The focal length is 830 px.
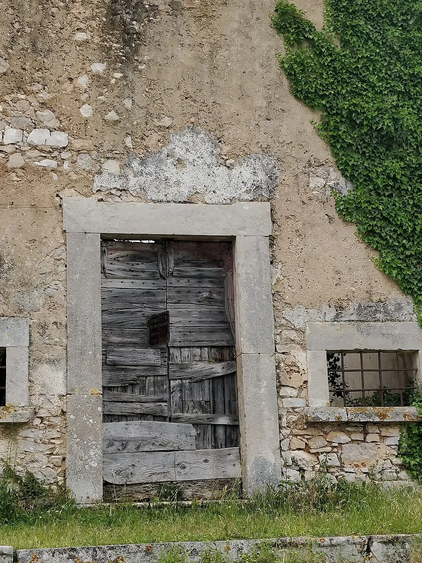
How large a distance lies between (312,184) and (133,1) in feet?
7.76

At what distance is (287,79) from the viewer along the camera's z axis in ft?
26.5

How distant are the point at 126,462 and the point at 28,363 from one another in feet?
4.11

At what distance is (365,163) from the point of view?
316 inches

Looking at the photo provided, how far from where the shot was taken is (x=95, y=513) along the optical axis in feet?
21.4

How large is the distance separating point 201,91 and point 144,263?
5.47 feet

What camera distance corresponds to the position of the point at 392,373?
843 cm

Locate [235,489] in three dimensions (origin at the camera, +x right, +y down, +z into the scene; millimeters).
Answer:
(212, 1823, 7261)

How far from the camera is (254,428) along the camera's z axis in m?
7.24

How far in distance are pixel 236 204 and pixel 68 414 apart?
2.43 m

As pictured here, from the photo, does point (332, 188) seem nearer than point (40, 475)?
No

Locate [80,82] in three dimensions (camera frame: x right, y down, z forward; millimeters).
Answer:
(-1175, -1781, 7549)

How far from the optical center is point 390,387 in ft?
27.0

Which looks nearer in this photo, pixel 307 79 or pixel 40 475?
pixel 40 475

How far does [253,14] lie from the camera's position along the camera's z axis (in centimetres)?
814

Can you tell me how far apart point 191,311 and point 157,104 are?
1.92 metres

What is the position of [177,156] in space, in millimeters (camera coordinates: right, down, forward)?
(-305, -1129, 7624)

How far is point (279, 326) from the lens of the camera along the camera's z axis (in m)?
7.51

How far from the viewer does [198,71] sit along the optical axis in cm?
786

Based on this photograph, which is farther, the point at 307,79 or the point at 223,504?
the point at 307,79

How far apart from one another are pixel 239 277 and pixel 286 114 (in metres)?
1.67
